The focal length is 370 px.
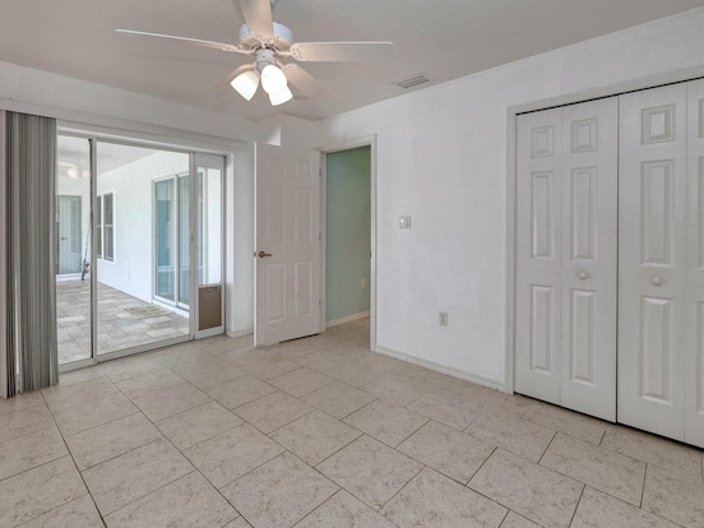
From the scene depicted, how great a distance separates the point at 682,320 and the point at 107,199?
7.28 m

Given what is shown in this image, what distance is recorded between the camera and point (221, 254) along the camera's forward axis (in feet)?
14.4

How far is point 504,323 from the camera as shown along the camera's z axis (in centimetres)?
292

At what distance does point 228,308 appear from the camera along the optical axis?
436 centimetres

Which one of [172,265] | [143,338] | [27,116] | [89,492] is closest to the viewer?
[89,492]

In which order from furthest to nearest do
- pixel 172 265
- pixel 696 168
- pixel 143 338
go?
pixel 172 265 > pixel 143 338 > pixel 696 168

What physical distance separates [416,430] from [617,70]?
2.59m

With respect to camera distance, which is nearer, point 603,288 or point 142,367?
point 603,288

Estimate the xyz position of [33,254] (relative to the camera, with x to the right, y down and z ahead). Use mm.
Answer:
(-2477, -73, 2790)

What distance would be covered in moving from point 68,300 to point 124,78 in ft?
6.74

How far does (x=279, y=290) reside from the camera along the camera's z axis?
4.03m

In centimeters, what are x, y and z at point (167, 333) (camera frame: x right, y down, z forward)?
(-216, 82, 425)

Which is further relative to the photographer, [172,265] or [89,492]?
[172,265]

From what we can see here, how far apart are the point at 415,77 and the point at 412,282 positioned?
69.3 inches

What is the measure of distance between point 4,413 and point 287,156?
3.19 m

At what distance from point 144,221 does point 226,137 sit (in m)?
2.27

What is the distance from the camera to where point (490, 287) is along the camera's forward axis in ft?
9.81

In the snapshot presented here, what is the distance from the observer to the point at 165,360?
3.51m

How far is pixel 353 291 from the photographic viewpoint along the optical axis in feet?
16.9

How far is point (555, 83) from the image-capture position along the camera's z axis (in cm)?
264

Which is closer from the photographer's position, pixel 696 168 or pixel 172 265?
pixel 696 168

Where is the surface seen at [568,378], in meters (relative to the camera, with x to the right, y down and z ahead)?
(1.51, 0.80, 2.64)

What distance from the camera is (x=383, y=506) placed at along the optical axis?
66.1 inches
